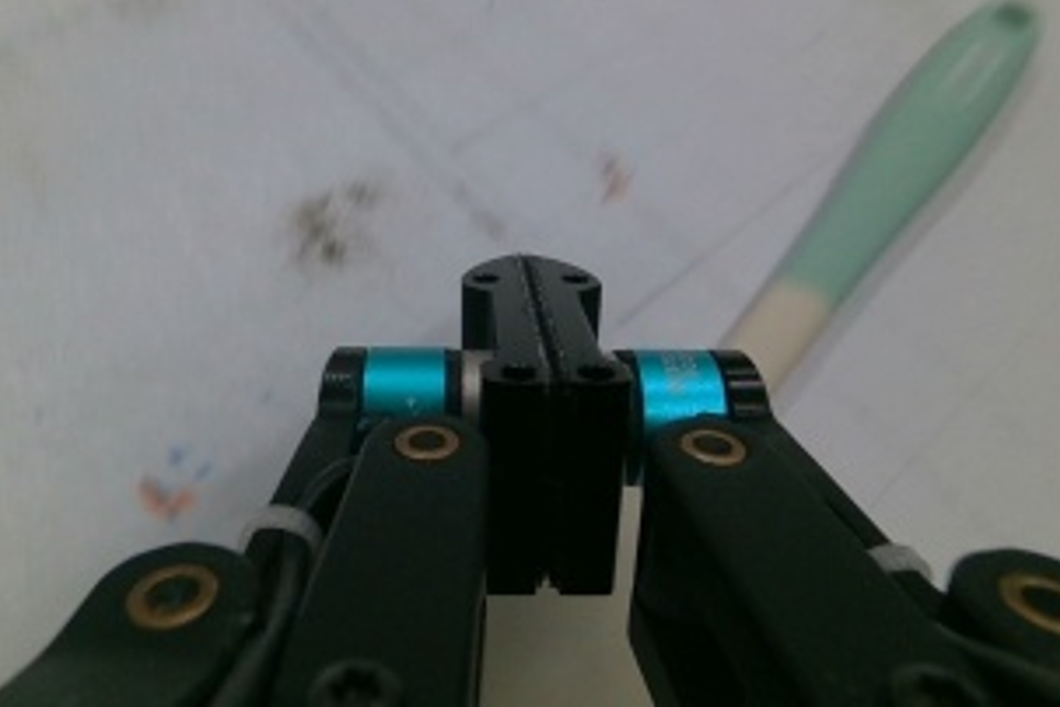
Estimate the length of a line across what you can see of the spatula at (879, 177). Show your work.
Actual span ≈ 1.7 cm
Opposite edges: (852, 157), (922, 209)
Apparent span = sqrt((922 - 852)^2 + (209 - 157)^2) = 87 px
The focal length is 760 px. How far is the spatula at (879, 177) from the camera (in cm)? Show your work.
Depth = focal length * actual span / apparent span = 760 * 1.7 / 87 = 14.9 cm
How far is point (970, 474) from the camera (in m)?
0.124
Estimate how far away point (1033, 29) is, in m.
0.182
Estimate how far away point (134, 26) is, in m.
0.161
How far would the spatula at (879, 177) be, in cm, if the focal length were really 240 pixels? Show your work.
Depth = focal length * actual span / apparent span = 240 * 1.7 / 87 = 4.7 cm
